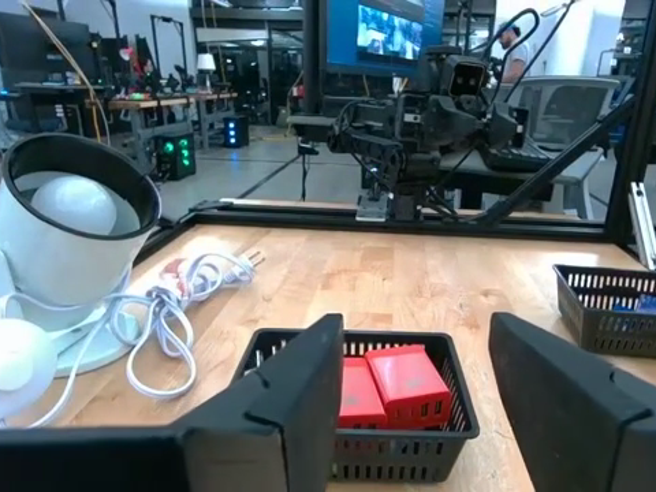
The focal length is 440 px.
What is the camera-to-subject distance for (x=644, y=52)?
1.922 ft

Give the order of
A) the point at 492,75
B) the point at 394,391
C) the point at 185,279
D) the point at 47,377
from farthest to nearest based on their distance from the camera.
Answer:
the point at 492,75, the point at 185,279, the point at 47,377, the point at 394,391

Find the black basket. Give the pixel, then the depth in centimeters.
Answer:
(398, 453), 26.6 centimeters

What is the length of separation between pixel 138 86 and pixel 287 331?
519.1cm

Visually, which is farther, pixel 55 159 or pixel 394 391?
pixel 55 159

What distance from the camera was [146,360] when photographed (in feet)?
1.377

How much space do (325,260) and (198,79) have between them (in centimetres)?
498.3

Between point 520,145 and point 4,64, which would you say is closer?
point 520,145

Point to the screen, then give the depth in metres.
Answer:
[391,32], 1.317 metres

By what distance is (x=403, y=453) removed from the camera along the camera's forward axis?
10.46 inches

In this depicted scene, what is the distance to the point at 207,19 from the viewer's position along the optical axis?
5.040 metres

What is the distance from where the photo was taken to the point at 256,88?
527.5 cm

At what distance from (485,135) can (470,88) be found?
7.0cm

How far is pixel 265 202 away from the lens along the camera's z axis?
0.921 metres

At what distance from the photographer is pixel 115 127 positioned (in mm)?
5088

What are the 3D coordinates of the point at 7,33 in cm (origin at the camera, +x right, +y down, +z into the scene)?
(-309.2, -206.5, 463.7)

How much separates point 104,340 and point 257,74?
5.256 meters

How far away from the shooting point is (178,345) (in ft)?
1.351

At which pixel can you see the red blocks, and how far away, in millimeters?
(403, 383), 288 millimeters

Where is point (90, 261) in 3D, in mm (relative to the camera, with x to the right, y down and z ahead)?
(-181, 12, 358)
